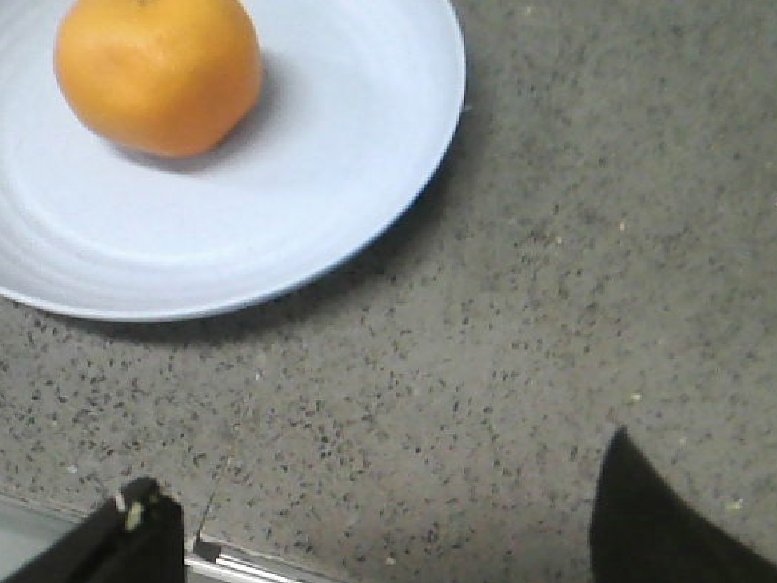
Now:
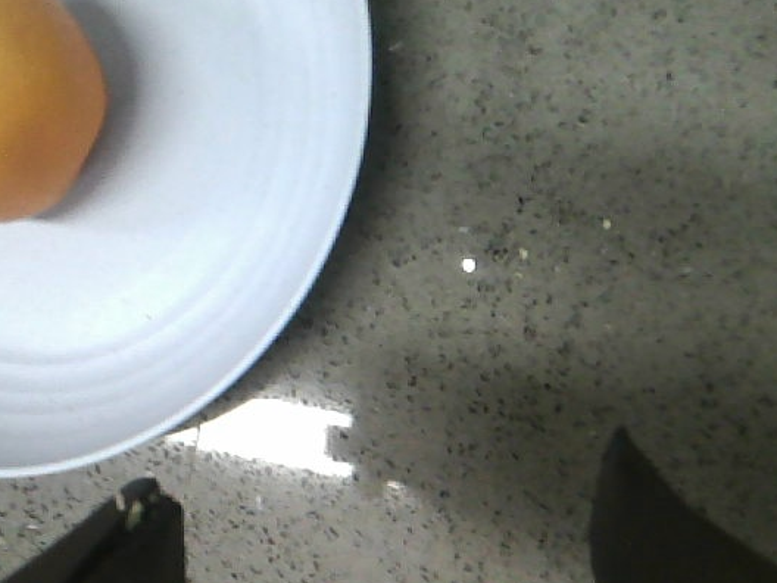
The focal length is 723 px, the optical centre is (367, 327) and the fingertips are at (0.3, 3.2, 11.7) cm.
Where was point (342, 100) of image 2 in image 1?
[433, 119]
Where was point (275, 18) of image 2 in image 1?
[385, 72]
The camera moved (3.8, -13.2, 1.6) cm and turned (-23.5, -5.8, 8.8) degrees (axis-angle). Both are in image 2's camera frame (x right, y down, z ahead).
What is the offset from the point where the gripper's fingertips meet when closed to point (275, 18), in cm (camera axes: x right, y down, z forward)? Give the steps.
Same point in image 1: (385, 72)
Lens distortion: small
Without the rotation = (385, 72) rotated by (23.5, 5.8, -8.8) degrees = (397, -354)
Disparity in y = -354 - 18 = -372 px
Pixels from centre = -354 - 327 = -681 px
Depth = (focal length * move down - pixels from centre * move ahead) / disparity = (723 * (-13.2) - (-681) * 1.6) / (-372) = (-9543.6 - (-1089.6)) / (-372) = -8454 / (-372) = 22.7 cm
Right of the camera = (x - centre x) * depth / focal length = (275 - 367) * 22.7 / 723 = -2.9 cm
Down from the camera = (y - centre y) * depth / focal length = (18 - 327) * 22.7 / 723 = -9.7 cm
Offset = (right, down, depth) - fingertips = (-2.9, -9.7, 22.7) - (0.3, 3.2, 11.7) = (-3.2, -12.9, 11.0) cm
Between the fingers? no
